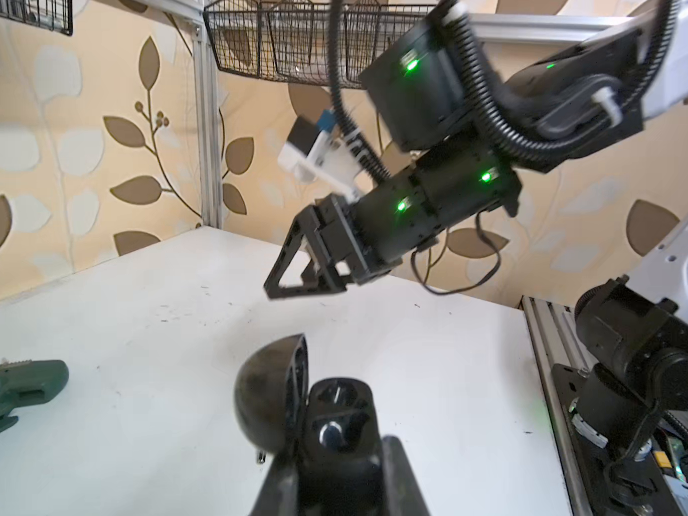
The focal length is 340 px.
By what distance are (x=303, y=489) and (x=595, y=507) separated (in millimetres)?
343

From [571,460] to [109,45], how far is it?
82.9 centimetres

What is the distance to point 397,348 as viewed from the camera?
0.456m

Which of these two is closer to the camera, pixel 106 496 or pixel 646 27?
pixel 646 27

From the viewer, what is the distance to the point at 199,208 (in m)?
0.819

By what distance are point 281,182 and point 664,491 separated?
733 mm

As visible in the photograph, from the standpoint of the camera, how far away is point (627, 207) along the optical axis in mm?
556

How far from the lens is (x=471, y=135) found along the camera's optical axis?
22.8cm

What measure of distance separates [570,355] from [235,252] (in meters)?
0.597

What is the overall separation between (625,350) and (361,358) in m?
0.265

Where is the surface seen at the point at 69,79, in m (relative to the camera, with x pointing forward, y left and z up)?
(0.513, 0.418, 0.253)

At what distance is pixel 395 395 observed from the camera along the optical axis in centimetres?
38.0

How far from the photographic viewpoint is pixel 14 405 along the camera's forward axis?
30.4 centimetres

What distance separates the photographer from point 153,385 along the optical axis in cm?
35.3

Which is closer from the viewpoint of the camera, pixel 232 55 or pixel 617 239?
pixel 617 239

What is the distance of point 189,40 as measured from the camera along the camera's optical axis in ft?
2.285

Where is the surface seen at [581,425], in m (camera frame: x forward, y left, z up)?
(0.347, -0.246, -0.163)

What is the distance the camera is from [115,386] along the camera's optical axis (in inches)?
13.67

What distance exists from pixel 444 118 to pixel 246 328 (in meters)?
0.359

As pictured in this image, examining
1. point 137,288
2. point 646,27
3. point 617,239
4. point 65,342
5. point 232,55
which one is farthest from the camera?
point 232,55

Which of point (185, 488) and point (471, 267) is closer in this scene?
point (185, 488)

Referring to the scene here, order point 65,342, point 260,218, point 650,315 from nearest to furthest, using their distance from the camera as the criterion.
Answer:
point 650,315
point 65,342
point 260,218

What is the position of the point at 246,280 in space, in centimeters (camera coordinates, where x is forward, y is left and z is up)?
(58.1, 16.9, -3.6)
